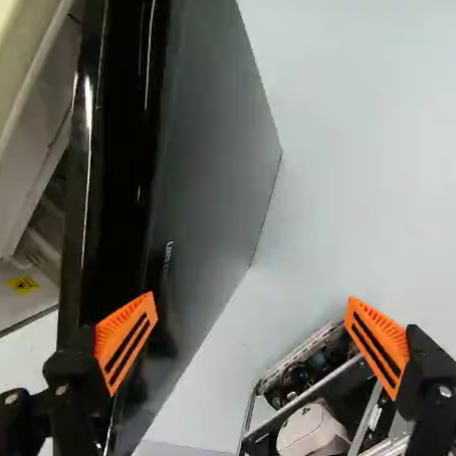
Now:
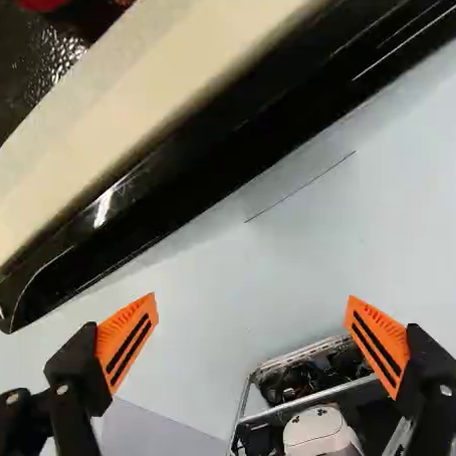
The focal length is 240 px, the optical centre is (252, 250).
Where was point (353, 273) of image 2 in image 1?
[319, 265]
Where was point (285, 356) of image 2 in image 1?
[282, 360]
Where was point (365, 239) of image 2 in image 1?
[319, 231]
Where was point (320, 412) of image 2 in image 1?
[305, 411]
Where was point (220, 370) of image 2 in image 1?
[229, 390]
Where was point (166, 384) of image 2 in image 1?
[185, 416]
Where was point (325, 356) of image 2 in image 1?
[318, 351]
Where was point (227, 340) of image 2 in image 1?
[226, 360]
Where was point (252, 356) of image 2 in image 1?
[253, 369]
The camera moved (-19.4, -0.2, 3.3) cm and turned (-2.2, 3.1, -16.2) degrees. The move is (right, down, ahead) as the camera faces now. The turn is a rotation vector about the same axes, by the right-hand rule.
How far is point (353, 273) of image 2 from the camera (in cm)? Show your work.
Match in image 1: (319, 265)
Lens distortion: small
Without the rotation = (319, 265) rotated by (2.2, -3.1, 16.2) degrees = (300, 272)
Shift in x = 300 − 353 = -53 px
Pixels from centre = 300 − 252 = 48 px
Depth = (focal length × move right − pixels from centre × move ahead) / shift = (240 × (-19.4) − 48 × 3.3) / (-53) = (-4656 − 158.4) / (-53) = -4814.4 / (-53) = 90.8 cm
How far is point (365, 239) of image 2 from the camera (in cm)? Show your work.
Match in image 1: (319, 231)
Lens distortion: small
Without the rotation = (319, 231) rotated by (2.2, -3.1, 16.2) degrees = (309, 240)
Shift in x = 309 − 365 = -56 px
Pixels from centre = 309 − 252 = 57 px
Depth = (focal length × move right − pixels from centre × move ahead) / shift = (240 × (-19.4) − 57 × 3.3) / (-56) = (-4656 − 188.1) / (-56) = -4844.1 / (-56) = 86.5 cm
